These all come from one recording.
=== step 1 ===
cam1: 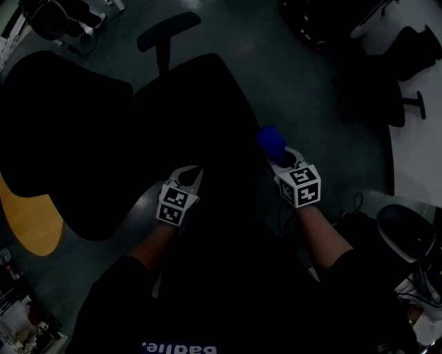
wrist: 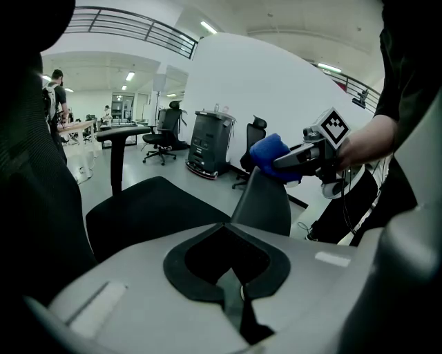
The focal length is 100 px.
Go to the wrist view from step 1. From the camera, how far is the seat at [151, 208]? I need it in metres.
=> 0.38 meters
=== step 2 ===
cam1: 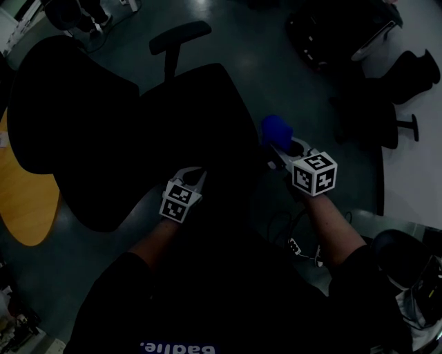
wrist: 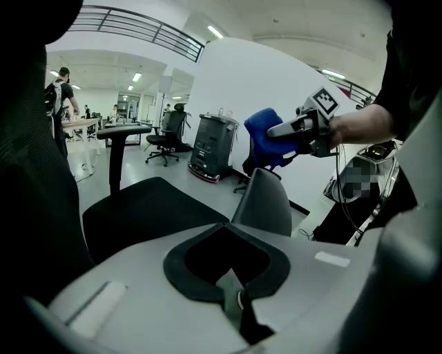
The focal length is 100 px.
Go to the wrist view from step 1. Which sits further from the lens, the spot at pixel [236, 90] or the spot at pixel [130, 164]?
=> The spot at pixel [236, 90]
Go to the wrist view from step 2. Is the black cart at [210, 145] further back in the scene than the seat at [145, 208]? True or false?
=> True
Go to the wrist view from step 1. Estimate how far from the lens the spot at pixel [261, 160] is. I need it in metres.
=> 0.24 meters
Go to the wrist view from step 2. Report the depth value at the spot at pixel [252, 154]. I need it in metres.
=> 1.47 meters
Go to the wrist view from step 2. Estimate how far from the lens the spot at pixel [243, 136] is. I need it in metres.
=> 2.01 meters
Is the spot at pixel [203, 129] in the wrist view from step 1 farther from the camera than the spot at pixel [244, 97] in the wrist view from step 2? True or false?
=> False
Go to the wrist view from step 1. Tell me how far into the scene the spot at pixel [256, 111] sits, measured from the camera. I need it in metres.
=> 1.71 meters
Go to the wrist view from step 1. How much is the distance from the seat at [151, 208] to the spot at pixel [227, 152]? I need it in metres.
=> 1.61 meters
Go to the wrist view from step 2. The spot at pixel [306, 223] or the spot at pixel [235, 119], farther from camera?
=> The spot at pixel [235, 119]
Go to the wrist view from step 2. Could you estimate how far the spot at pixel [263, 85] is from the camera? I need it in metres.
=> 1.55 meters
